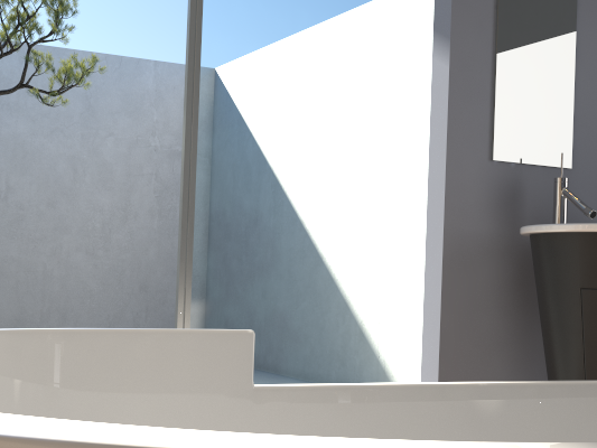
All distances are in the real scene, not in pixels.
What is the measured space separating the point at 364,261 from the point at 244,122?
625mm

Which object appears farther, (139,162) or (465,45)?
(139,162)

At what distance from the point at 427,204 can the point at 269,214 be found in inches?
23.6

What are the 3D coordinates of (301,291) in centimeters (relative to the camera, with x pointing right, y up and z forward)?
(1, -22, 322)

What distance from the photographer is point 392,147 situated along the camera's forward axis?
3399 mm

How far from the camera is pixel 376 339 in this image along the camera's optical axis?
3348 millimetres

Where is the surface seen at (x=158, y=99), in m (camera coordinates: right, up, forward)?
(-1.31, 1.16, 9.22)

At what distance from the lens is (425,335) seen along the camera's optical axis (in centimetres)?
340

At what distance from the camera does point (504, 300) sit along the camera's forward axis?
11.4 ft

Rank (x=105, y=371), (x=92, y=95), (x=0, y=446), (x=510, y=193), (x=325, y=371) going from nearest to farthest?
(x=0, y=446) < (x=105, y=371) < (x=325, y=371) < (x=510, y=193) < (x=92, y=95)

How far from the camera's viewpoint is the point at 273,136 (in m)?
3.19

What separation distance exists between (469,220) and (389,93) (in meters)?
0.51

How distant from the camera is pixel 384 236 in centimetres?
337

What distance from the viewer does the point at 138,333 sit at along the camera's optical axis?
3.93 feet

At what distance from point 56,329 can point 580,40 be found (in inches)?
116

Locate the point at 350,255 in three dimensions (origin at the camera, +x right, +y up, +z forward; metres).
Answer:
(0.17, -0.11, 3.31)

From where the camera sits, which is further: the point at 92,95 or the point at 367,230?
the point at 92,95

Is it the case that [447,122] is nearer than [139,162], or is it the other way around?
[447,122]

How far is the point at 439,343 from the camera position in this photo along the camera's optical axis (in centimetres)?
333

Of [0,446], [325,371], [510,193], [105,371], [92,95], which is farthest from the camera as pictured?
[92,95]

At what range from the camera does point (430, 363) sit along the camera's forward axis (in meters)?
3.36

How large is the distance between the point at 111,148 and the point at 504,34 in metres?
6.01

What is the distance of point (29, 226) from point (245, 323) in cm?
592
